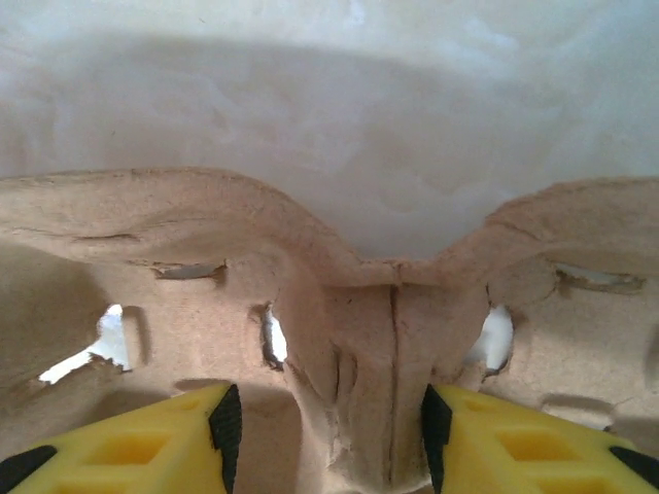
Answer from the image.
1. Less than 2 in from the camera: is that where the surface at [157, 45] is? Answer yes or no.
No
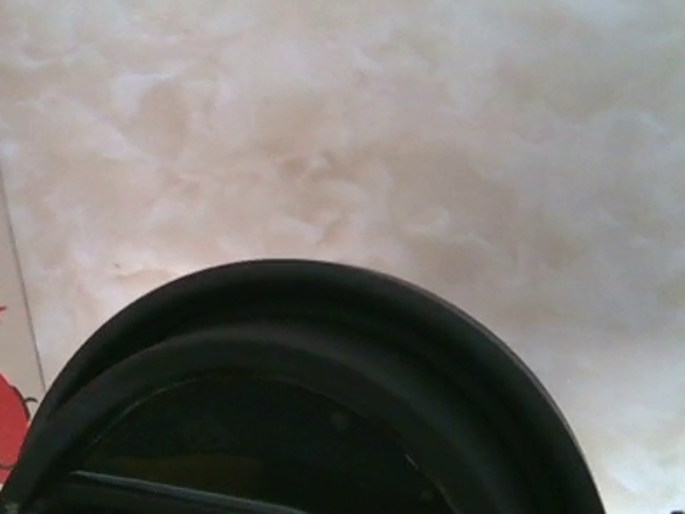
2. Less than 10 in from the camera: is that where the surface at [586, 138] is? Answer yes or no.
Yes
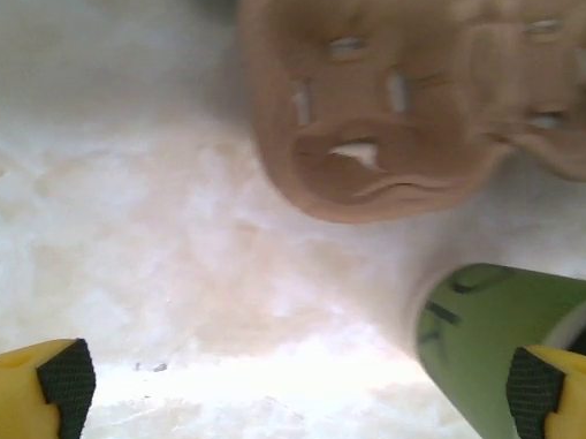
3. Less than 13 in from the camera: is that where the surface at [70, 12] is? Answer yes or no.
Yes
